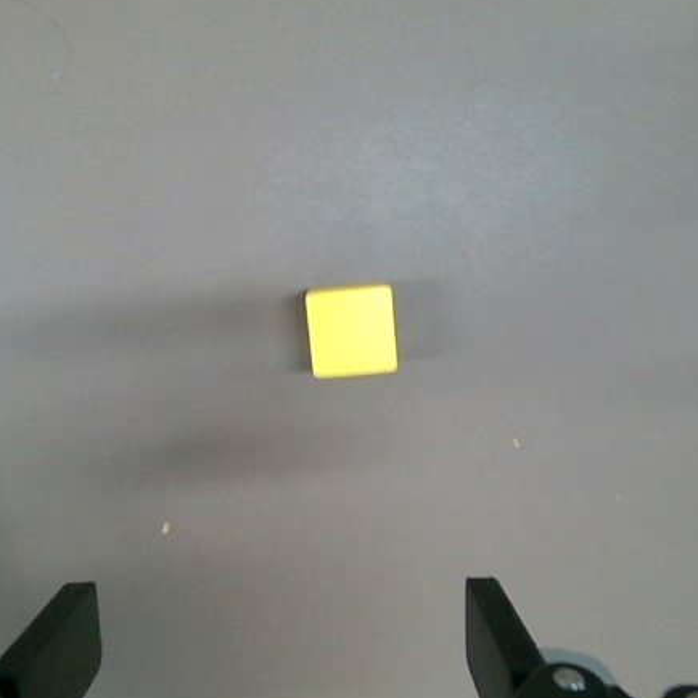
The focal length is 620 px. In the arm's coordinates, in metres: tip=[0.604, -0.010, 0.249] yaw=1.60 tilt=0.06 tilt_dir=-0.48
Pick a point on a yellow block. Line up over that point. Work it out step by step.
Yellow block: pixel (349, 320)
Where the gripper would land: (315, 388)
Gap right in the picture ≈ 0.022 m
Gap up in the picture ≈ 0.050 m
Picture right, in the arm's axes = (cos(yaw), sin(yaw)) = (cos(1.60), sin(1.60)) = (-0.029, 1.000)
Picture up, in the arm's axes = (-sin(yaw), cos(yaw)) = (-1.000, -0.029)
Move = gap right × picture right + gap up × picture up = 0.022 × (-0.029, 1.000) + 0.050 × (-1.000, -0.029) = (-0.051, 0.021) m
Goal = tip + move = (0.604, -0.010) + (-0.051, 0.021) = (0.553, 0.011) m
Distance to move = √((-0.051)² + 0.021²) = 0.055 m
Lined up before the move (within 0.02 m)? 0.055 ≥ 0.02, so no
